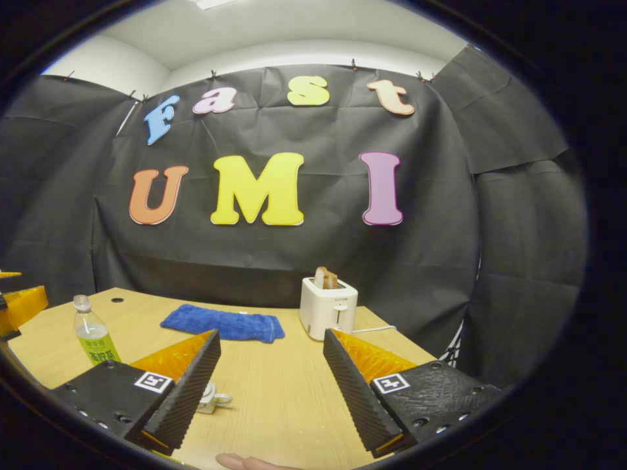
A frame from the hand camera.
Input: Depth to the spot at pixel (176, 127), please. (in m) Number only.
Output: 0.787
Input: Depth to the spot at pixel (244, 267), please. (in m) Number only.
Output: 0.748
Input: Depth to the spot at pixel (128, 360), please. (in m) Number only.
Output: 0.255
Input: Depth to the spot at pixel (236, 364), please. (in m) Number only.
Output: 0.372
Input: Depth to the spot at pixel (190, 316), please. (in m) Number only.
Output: 0.576
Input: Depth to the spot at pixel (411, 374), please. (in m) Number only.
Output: 0.071
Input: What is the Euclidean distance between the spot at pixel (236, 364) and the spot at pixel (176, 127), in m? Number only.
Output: 1.149
